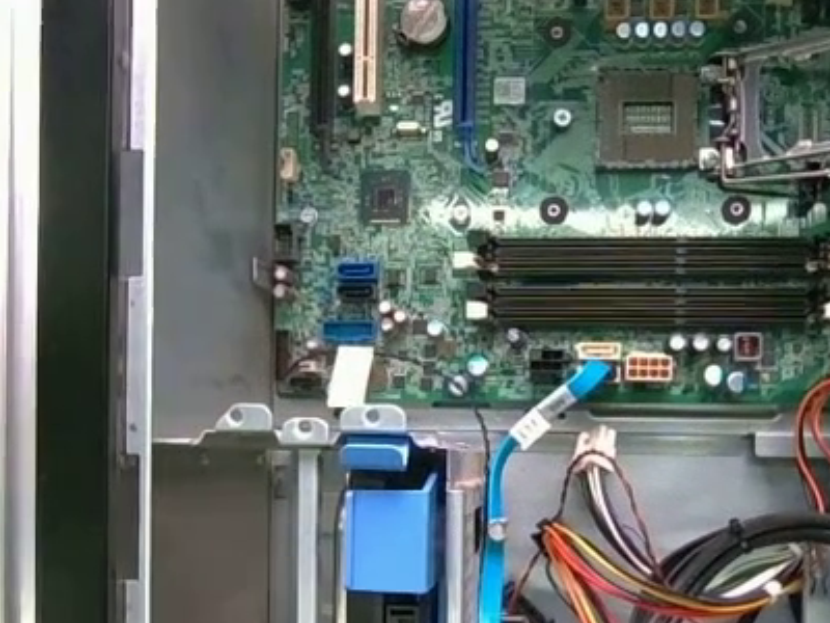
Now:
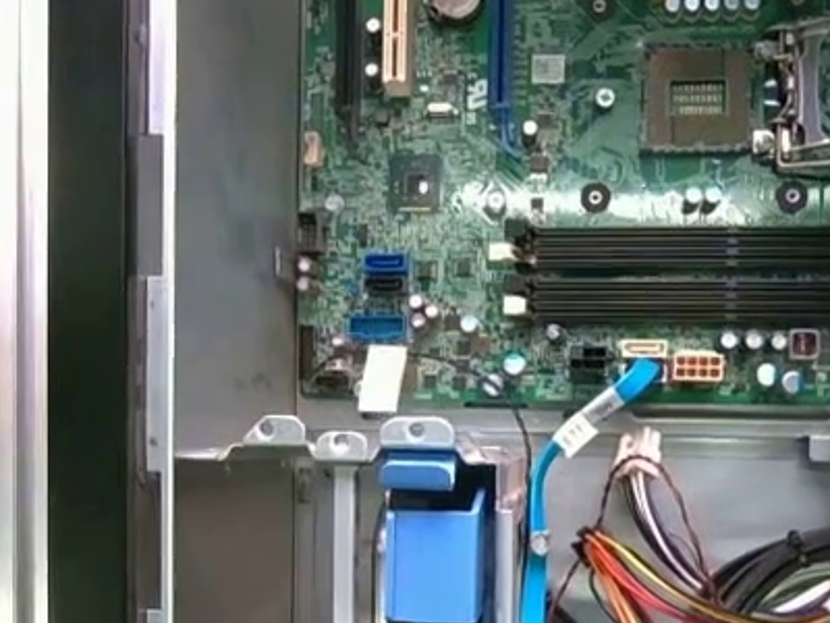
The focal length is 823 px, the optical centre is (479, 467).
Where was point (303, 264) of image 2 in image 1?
[280, 273]
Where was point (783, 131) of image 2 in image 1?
[726, 149]
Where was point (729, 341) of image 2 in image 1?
[678, 344]
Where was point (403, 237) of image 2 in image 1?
[374, 247]
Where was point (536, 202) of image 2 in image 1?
[498, 214]
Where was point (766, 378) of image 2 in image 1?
[713, 379]
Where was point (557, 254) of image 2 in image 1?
[517, 263]
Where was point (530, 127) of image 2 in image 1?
[492, 145]
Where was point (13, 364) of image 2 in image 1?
[3, 367]
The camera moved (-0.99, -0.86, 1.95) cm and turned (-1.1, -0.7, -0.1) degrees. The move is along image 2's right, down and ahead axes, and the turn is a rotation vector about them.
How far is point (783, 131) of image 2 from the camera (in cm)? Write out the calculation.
Same point in image 1: (726, 149)
Lens distortion: small
Corrected for the turn = (726, 149) rotated by (1.1, 0.7, 0.1) degrees = (740, 130)
Shift in x = 740 - 783 = -43 px
Pixels from centre = 740 - 479 = 261 px
Depth = (focal length · move right - pixels from centre · move ahead) / shift = (823 · (-0.99) - 261 · 1.95) / (-43) = (-814.77 - 508.95) / (-43) = -1323.72 / (-43) = 30.8 cm
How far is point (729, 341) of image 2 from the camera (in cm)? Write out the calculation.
Same point in image 1: (678, 344)
Lens distortion: small
Corrected for the turn = (678, 344) rotated by (1.1, 0.7, 0.1) degrees = (690, 328)
Shift in x = 690 - 729 = -39 px
Pixels from centre = 690 - 479 = 211 px
Depth = (focal length · move right - pixels from centre · move ahead) / shift = (823 · (-0.99) - 211 · 1.95) / (-39) = (-814.77 - 411.45) / (-39) = -1226.22 / (-39) = 31.4 cm
